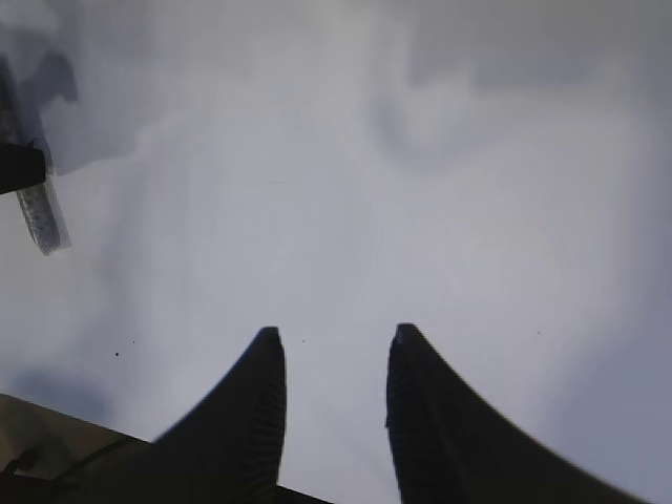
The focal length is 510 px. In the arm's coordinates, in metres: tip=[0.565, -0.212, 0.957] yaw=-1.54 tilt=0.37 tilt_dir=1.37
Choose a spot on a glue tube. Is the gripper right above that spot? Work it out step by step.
Glue tube: at (41, 215)
Spot straight below the gripper: (438, 183)
Offset right in the picture: about -0.261 m
Offset up in the picture: about -0.044 m
Picture right, in the arm's axes = (cos(yaw), sin(yaw)) = (cos(-1.54), sin(-1.54)) = (0.031, -1.000)
Picture up, in the arm's axes = (-sin(yaw), cos(yaw)) = (1.000, 0.031)
Move = offset right * picture right + offset up * picture up = -0.261 * (0.031, -1.000) + (-0.044) * (1.000, 0.031) = (-0.052, 0.260) m
New position = tip + move = (0.565, -0.212) + (-0.052, 0.260) = (0.513, 0.048) m
Length of the move = sqrt((-0.052)^2 + 0.260^2) = 0.265 m
Lined up (within 0.02 m)? 0.265 >= 0.02, so no
